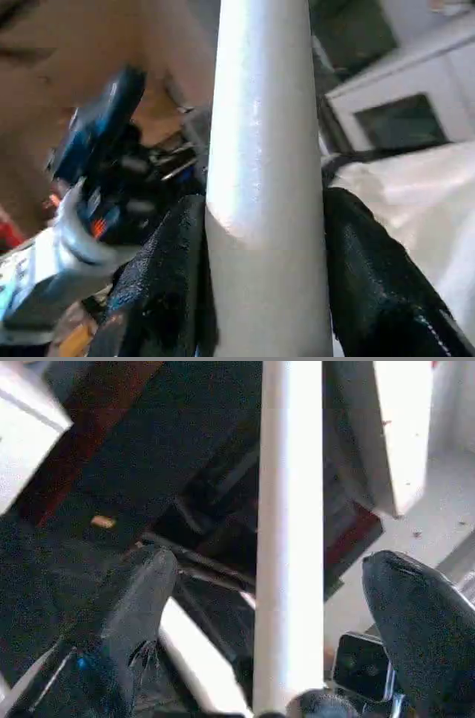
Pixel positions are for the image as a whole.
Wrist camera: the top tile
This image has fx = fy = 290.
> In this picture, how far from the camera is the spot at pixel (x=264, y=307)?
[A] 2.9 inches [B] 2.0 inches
[A] 2.9 inches
